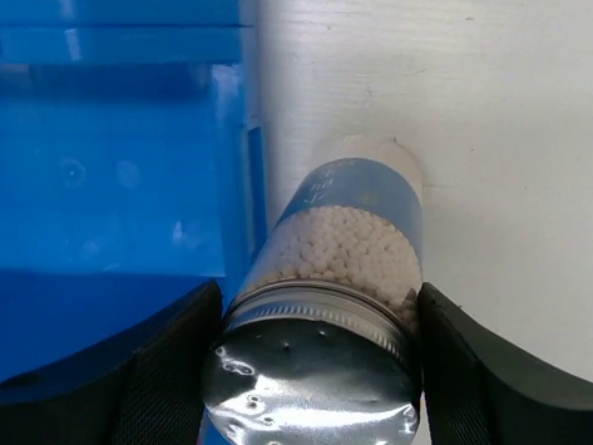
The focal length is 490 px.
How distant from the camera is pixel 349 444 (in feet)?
0.373

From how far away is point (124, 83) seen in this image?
0.262 m

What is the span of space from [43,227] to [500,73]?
26.9 cm

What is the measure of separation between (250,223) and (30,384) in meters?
0.160

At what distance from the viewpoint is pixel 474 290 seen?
0.281 meters

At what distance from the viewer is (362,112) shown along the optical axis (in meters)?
0.253

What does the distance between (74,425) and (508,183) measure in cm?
24.2

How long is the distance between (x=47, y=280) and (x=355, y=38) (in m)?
0.228

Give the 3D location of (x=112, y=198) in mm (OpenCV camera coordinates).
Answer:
(-104, -13, 288)

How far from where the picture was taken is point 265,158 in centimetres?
24.7

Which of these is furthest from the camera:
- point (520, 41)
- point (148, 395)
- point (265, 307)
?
point (520, 41)

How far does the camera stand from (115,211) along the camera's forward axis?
0.954 ft

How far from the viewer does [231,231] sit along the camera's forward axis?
23.1cm

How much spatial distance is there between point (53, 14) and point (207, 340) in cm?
10.4

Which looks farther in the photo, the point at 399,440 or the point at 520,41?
the point at 520,41

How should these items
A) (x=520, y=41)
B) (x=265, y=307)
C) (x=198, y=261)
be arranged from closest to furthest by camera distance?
(x=265, y=307)
(x=520, y=41)
(x=198, y=261)

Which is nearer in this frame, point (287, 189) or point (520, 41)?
point (520, 41)

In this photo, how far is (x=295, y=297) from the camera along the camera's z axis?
0.369 ft

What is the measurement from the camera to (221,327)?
0.398 ft

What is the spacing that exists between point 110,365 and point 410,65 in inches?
8.11

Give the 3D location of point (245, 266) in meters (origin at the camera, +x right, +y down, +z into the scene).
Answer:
(-0.024, 0.021, 0.237)

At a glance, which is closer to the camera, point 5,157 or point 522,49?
point 522,49

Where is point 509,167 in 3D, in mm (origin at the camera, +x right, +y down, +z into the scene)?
(113, -29, 252)
